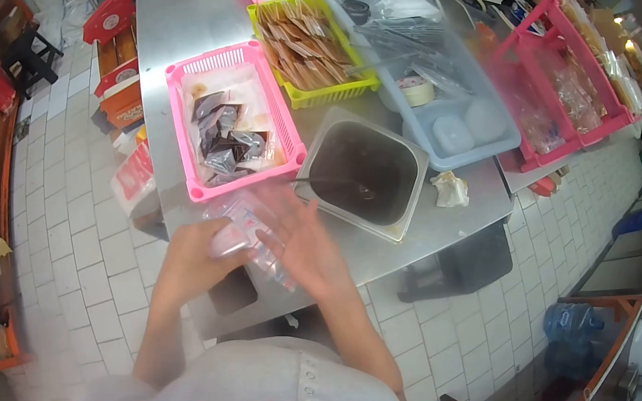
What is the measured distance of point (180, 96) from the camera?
477mm

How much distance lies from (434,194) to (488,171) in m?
0.169

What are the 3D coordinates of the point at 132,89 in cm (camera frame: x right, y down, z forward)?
(-52.5, -33.9, 65.4)

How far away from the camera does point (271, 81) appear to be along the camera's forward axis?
0.510m

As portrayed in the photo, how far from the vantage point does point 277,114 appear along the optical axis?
51.3 cm

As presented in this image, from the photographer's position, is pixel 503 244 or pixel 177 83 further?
pixel 503 244

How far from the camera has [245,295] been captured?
43.9 centimetres

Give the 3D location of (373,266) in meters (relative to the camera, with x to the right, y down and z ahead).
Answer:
(0.093, 0.112, 0.483)

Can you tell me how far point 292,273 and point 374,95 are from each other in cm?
41.8

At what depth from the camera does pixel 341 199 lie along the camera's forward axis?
499 millimetres

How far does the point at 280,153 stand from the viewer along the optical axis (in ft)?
1.631

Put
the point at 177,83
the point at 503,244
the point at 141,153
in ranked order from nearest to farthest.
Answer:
the point at 177,83 < the point at 141,153 < the point at 503,244

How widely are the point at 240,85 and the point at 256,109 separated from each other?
0.230 feet

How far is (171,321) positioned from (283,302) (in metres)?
0.234

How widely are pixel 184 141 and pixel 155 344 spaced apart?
1.124ft

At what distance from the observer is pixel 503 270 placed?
86.8 centimetres

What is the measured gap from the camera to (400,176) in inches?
18.59

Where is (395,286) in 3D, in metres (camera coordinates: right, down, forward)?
(0.353, 0.391, 1.270)

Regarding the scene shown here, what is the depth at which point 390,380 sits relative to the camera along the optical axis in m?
0.338

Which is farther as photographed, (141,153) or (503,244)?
(503,244)

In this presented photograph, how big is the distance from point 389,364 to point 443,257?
0.683 meters

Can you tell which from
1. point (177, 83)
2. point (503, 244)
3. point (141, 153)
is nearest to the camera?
point (177, 83)
